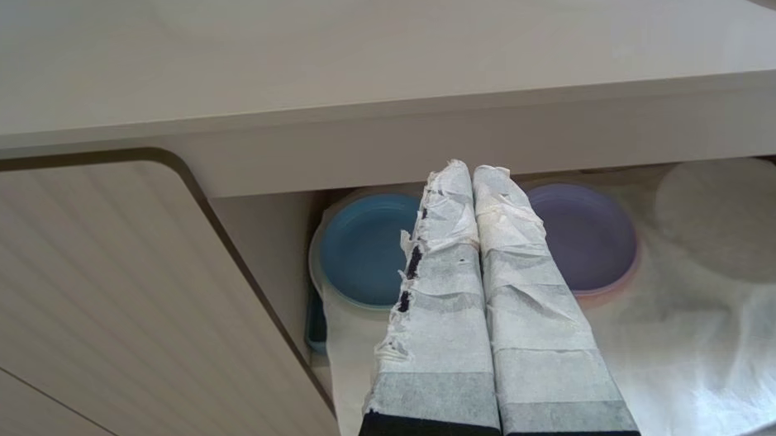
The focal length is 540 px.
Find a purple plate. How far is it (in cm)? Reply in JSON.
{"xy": [592, 244], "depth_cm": 81.0}
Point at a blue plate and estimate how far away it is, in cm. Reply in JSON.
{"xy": [361, 253], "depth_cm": 82.8}
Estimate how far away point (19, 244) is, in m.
0.515
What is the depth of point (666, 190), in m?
0.856
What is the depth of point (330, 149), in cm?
43.5
